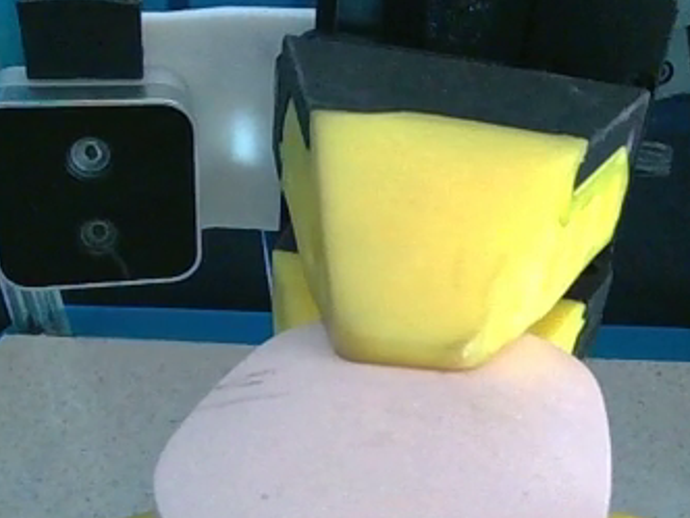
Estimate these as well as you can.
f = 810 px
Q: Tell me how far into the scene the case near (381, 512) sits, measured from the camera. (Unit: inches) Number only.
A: 2.5
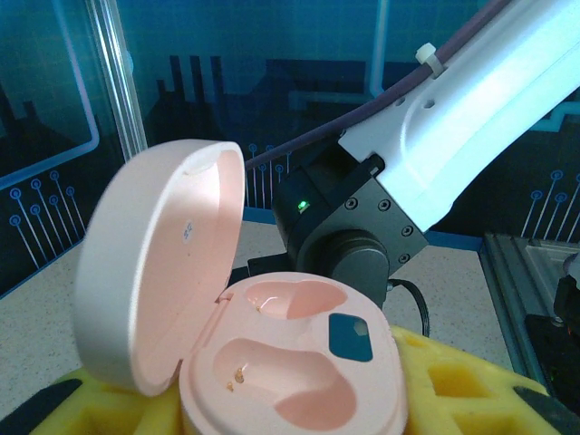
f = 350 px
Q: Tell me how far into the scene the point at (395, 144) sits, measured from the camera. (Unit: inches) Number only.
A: 6.5
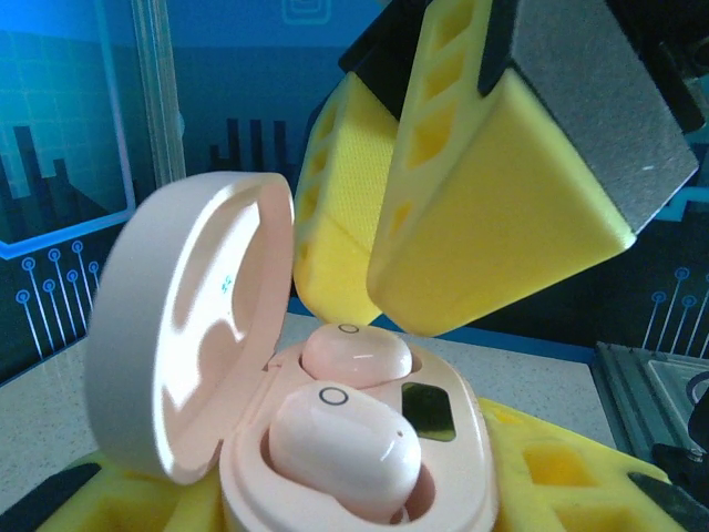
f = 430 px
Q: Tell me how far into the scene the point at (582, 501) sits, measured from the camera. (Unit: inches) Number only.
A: 2.1
